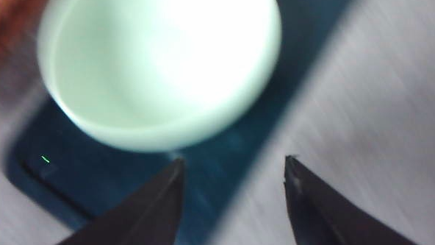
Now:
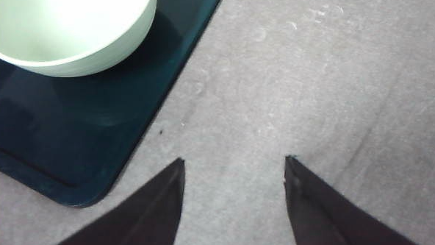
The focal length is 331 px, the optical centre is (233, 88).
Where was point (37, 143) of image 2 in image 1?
[110, 200]
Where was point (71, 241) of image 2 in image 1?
on the gripper
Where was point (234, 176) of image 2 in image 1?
out of view
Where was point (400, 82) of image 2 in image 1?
out of view
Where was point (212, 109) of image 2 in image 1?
hidden
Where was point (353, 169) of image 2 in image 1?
out of view
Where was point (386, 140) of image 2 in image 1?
out of view
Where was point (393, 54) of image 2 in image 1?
out of view
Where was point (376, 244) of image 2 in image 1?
on the gripper
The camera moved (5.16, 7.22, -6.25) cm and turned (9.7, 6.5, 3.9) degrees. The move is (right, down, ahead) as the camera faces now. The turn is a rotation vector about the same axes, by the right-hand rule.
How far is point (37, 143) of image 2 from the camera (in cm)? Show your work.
Same point in image 1: (110, 200)
Lens distortion: small
Without the rotation = (110, 200) rotated by (-9.7, -6.5, -3.9) degrees = (64, 286)
Shift in y = 286 - 143 = 143 px
Pixels from centre = 286 - 88 = 198 px
Depth = (focal length * move down - pixels from centre * move ahead) / shift = (331 * 7.22 - 198 * (-6.25)) / 143 = (2389.82 - (-1237.5)) / 143 = 3627.32 / 143 = 25.4 cm
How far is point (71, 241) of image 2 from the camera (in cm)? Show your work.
Same point in image 1: it moves with the camera, so can't triangulate
Estimated depth ~ 7.2 cm
